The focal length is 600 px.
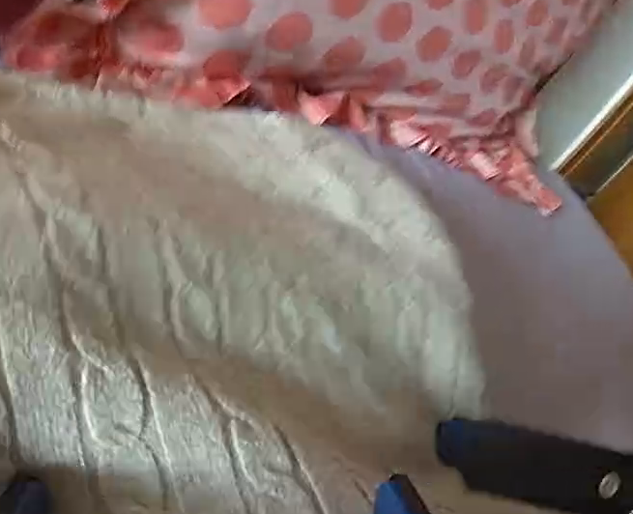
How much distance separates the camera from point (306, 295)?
0.173 metres

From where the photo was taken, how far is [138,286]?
0.458 ft

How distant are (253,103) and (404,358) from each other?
0.213 metres

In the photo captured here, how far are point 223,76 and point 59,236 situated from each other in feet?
0.719

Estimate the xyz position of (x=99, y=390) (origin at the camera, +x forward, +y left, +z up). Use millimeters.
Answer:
(117, 46, -28)

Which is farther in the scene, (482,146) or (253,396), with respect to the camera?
(482,146)

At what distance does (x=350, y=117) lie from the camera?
41.4 centimetres

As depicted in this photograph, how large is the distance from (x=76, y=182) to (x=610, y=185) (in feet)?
6.664

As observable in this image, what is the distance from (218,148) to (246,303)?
0.086 metres

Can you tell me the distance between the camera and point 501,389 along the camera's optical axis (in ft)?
1.025

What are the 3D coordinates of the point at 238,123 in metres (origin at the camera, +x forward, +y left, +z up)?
(0.240, 0.031, 0.056)

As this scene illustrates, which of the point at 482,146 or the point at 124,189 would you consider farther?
the point at 482,146

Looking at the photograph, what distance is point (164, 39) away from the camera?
292 millimetres

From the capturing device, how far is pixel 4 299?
0.115 m

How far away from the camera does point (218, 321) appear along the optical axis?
15.0 centimetres

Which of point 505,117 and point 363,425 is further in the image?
point 505,117

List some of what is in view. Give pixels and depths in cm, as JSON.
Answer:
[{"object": "folded cream sweater", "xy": [110, 367], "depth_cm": 12.1}]

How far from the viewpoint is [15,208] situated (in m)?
0.130
